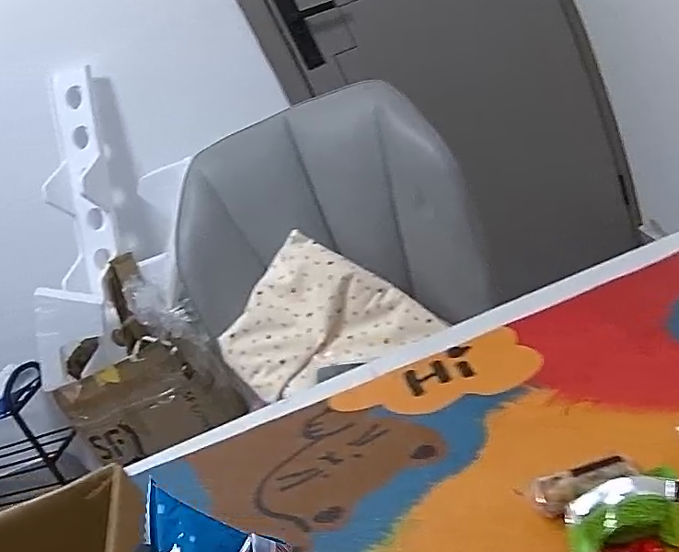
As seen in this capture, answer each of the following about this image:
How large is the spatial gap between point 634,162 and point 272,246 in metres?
1.328

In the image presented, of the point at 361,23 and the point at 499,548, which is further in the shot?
the point at 361,23

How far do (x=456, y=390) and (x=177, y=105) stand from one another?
1598mm

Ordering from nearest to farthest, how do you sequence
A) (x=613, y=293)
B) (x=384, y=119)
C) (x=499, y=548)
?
(x=499, y=548) < (x=613, y=293) < (x=384, y=119)

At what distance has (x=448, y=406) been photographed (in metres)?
0.472

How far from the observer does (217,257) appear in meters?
1.098

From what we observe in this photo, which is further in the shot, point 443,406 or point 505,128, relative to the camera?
point 505,128

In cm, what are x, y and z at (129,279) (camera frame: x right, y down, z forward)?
(-56.5, 0.1, 180.9)

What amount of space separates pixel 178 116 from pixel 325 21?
1.612ft

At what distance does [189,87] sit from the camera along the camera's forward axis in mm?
1872

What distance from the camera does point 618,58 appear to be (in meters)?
1.718

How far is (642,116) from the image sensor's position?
5.695 feet

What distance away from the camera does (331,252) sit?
1.134 metres

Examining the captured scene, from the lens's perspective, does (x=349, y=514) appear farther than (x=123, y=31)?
No

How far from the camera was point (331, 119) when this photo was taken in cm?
110.6

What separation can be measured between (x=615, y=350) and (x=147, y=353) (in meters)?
1.486

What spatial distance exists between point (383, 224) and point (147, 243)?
1.037 metres

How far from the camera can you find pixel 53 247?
6.490ft

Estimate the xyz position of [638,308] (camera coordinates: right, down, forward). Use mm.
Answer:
(225, 16, 485)

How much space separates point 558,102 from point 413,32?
1.535 feet

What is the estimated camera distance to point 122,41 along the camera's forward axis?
1.813 meters

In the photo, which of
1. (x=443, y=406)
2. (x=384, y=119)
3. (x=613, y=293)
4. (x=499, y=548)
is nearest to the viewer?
(x=499, y=548)

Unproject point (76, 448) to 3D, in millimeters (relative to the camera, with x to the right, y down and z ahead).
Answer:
(-876, 566, 2134)
